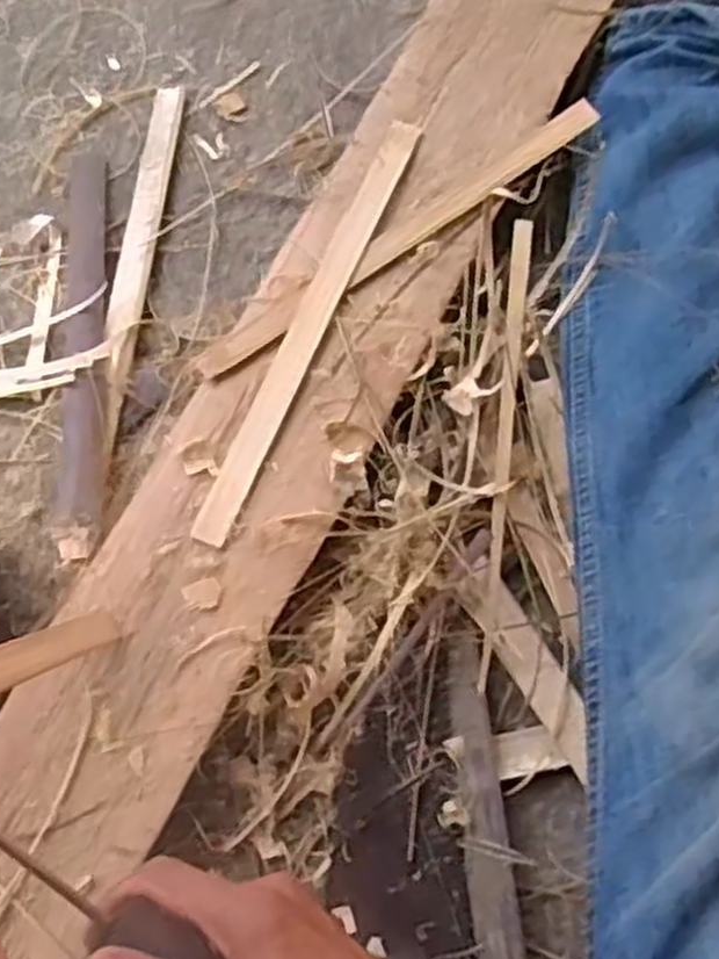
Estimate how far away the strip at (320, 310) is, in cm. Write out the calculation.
Opposite edges: (407, 124), (203, 543)
True size ≈ 32.6 cm
Apparent size = √((407 - 203)² + (543 - 124)²) = 466 px
Focal length ≈ 930 px
Distance from the camera = focal length · true size / apparent size = 930 · 32.6 / 466 = 65.1 cm
